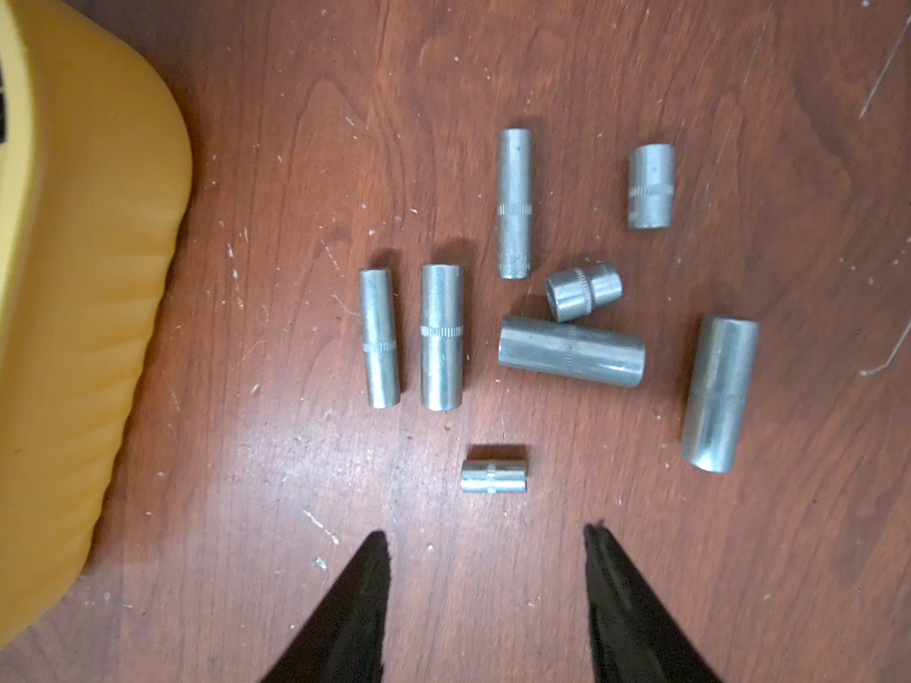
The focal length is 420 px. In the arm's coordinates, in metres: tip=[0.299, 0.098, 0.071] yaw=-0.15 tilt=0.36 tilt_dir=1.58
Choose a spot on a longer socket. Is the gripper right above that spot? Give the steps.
Longer socket: at (439, 276)
Where the gripper would land: (508, 444)
Gap right in the image ≈ -0.023 m
Gap up in the image ≈ 0.058 m
Image right, in the arm's axes = (cos(yaw), sin(yaw)) = (cos(-0.15), sin(-0.15)) = (0.989, -0.149)
Image up, in the arm's axes = (-sin(yaw), cos(yaw)) = (0.149, 0.989)
Move = gap right · image right + gap up · image up = -0.023 · (0.989, -0.149) + 0.058 · (0.149, 0.989) = (-0.014, 0.061) m
Target = tip + move = (0.299, 0.098) + (-0.014, 0.061) = (0.285, 0.159) m
Distance to move = √((-0.014)² + 0.061²) = 0.063 m
Lined up (within 0.02 m)? 0.063 ≥ 0.02, so no
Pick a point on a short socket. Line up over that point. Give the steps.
Short socket: at (581, 289)
Where the gripper would land: (508, 444)
Gap right in the image ≈ 0.023 m
Gap up in the image ≈ 0.055 m
Image right, in the arm's axes = (cos(yaw), sin(yaw)) = (cos(-0.15), sin(-0.15)) = (0.989, -0.149)
Image up, in the arm's axes = (-sin(yaw), cos(yaw)) = (0.149, 0.989)
Move = gap right · image right + gap up · image up = 0.023 · (0.989, -0.149) + 0.055 · (0.149, 0.989) = (0.031, 0.051) m
Target = tip + move = (0.299, 0.098) + (0.031, 0.051) = (0.330, 0.149) m
Distance to move = √(0.031² + 0.051²) = 0.060 m
Lined up already (within 0.02 m)? 0.060 ≥ 0.02, so no
